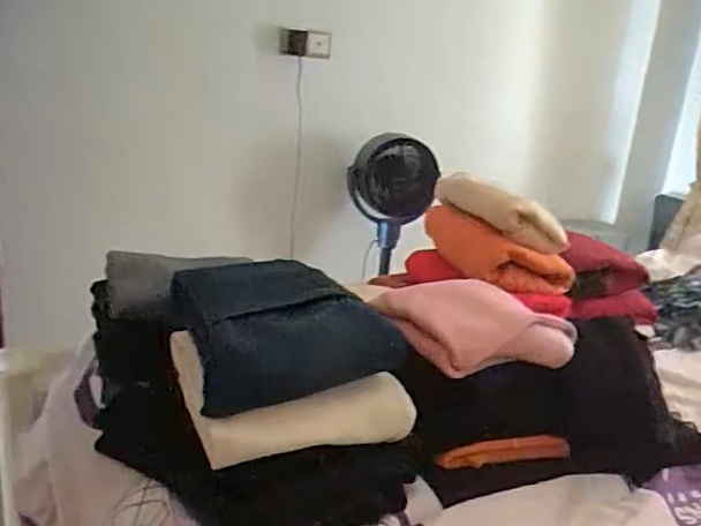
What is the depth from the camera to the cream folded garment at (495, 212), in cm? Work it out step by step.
Edge pixels: (437, 182), (569, 243)
Physical size across the view ~ 25.8 cm
Size in the image = sqrt((569 - 437)**2 + (243 - 182)**2) = 145 px
Focal length ~ 650 px
Depth = focal length * physical size / size in the image = 650 * 25.8 / 145 = 115.7 cm
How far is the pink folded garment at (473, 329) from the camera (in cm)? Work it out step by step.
Edge pixels: (369, 303), (576, 338)
Physical size across the view ~ 28.3 cm
Size in the image = sqrt((576 - 369)**2 + (338 - 303)**2) = 210 px
Depth = focal length * physical size / size in the image = 650 * 28.3 / 210 = 87.6 cm
